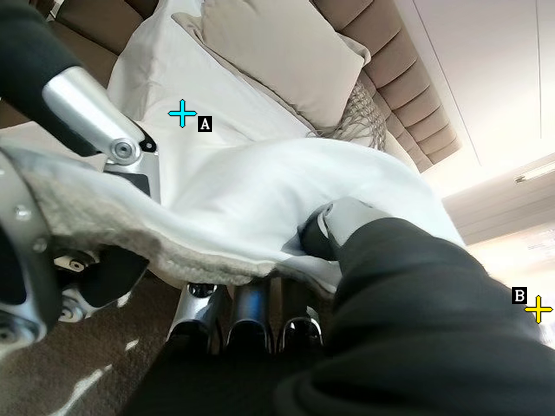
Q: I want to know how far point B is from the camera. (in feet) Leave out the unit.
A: 7.6
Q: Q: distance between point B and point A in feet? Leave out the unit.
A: 10.6
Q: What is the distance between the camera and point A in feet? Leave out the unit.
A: 1.7
